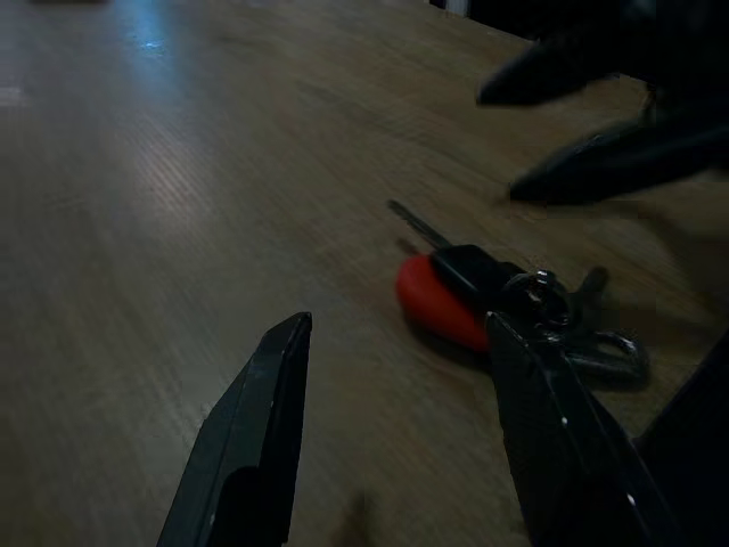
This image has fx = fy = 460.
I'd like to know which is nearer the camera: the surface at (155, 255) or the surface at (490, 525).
The surface at (490, 525)

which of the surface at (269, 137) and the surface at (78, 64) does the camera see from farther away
The surface at (78, 64)

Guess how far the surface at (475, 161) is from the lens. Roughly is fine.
0.28 m

